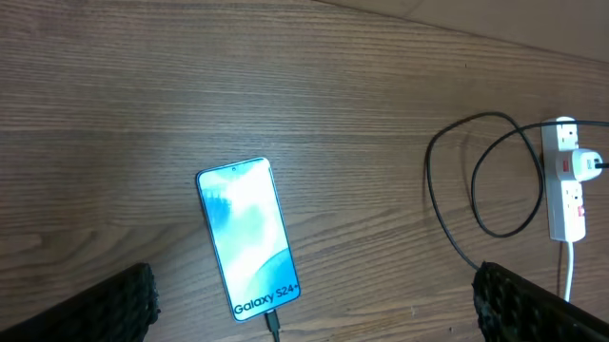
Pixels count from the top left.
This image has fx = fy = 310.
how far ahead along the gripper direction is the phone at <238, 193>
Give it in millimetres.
202 mm or so.
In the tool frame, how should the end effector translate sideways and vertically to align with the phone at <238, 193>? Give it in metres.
It's 0.068 m to the left and 0.086 m down.
